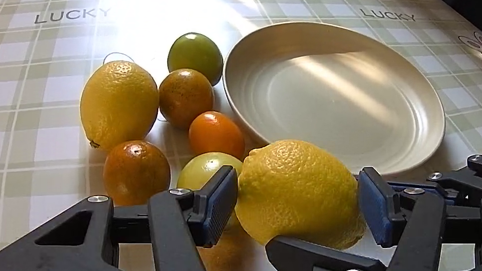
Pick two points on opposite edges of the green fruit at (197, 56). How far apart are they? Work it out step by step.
Actual size ≈ 4.4 cm
Edge pixels: (170, 48), (223, 65)
Size in the image = sqrt((223 - 170)^2 + (65 - 48)^2) = 56 px
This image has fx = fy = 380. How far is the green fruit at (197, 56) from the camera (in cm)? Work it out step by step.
Distance = focal length * actual size / size in the image = 380 * 4.4 / 56 = 29.9 cm
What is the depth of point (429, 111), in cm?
31.9
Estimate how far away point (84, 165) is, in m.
0.220
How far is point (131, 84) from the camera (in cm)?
21.9
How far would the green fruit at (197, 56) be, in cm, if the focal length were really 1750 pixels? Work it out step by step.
Distance = focal length * actual size / size in the image = 1750 * 4.4 / 56 = 137.5 cm
